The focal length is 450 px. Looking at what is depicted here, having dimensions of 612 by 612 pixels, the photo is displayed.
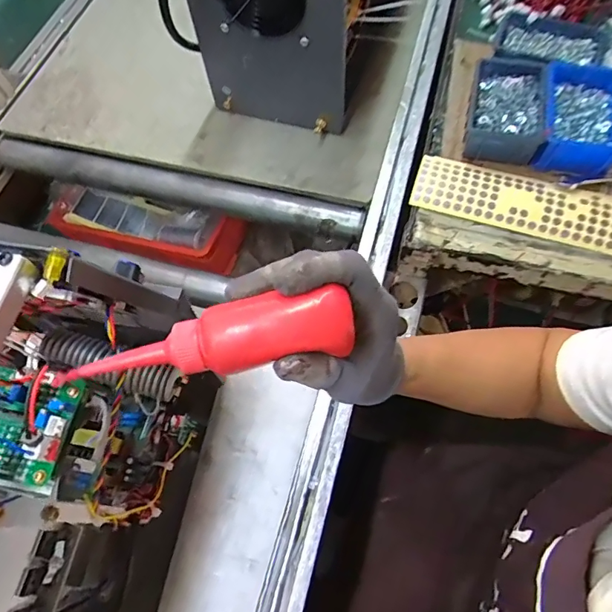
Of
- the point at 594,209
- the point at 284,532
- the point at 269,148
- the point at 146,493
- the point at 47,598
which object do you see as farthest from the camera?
the point at 269,148

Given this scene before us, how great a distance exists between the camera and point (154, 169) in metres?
0.66

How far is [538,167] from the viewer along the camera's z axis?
0.60 metres

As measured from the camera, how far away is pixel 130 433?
47.2cm

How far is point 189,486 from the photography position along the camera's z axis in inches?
18.39

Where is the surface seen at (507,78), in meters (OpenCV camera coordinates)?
(0.281, -0.317, 0.632)

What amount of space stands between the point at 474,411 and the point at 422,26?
673mm

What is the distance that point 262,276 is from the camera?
0.26 m

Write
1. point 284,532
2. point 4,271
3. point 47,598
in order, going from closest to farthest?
point 4,271 < point 47,598 < point 284,532

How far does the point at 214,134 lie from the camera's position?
681 mm

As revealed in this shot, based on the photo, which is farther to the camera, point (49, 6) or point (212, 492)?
point (49, 6)

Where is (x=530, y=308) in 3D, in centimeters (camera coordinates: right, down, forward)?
(48.8, 0.6, 98.5)

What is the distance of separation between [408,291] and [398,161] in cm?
18.8

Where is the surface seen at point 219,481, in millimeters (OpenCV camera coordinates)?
(-89, 181, 467)

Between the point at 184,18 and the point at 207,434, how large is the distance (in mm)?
514

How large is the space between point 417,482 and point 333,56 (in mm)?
569

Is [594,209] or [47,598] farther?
[594,209]

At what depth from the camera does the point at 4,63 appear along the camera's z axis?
0.79m

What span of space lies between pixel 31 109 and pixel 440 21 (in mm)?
715

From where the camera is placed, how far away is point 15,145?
2.307 ft

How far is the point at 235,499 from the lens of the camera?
0.46 meters

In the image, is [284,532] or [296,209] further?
[296,209]

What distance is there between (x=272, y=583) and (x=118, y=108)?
0.66 metres
